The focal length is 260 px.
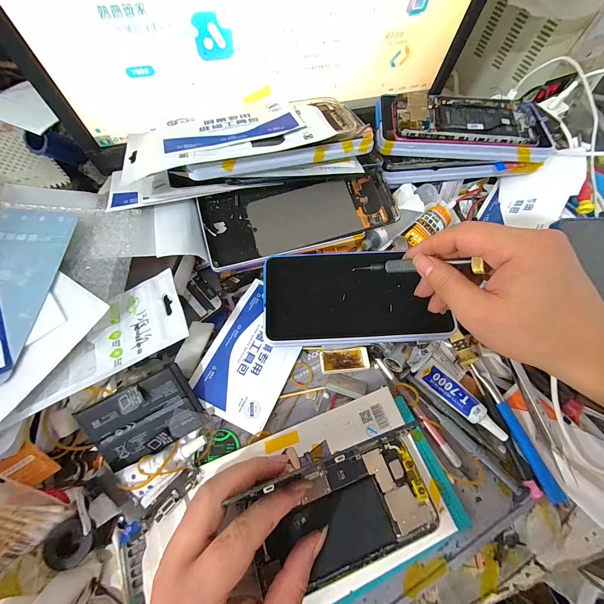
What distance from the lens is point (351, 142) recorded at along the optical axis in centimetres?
26.1

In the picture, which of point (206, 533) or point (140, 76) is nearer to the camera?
point (206, 533)

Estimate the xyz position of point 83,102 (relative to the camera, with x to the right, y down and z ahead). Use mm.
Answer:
(-212, -193, 254)

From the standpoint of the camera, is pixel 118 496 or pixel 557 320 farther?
pixel 118 496

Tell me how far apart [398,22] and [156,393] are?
1.417ft

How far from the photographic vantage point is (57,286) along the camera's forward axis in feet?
0.746

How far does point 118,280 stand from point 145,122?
17.4cm

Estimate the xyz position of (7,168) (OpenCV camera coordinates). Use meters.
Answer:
(-0.305, -0.138, 0.271)

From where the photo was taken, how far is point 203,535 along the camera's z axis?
0.518 feet

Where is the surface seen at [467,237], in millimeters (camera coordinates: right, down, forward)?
(113, -44, 179)

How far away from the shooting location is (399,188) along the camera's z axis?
0.335 m

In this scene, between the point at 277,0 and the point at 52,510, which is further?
the point at 277,0

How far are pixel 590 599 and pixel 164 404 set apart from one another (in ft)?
2.778

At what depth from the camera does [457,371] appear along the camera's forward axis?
0.878ft

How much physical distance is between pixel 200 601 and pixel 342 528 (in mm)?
114

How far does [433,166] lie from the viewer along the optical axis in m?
0.310

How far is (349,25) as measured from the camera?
0.260 m

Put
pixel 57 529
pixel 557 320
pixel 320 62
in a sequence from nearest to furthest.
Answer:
1. pixel 557 320
2. pixel 57 529
3. pixel 320 62

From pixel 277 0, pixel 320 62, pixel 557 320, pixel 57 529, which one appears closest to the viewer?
pixel 557 320

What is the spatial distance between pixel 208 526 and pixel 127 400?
0.118 m

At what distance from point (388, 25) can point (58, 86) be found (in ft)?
1.059

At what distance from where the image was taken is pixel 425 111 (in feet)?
1.006

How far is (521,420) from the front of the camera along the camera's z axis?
9.84 inches
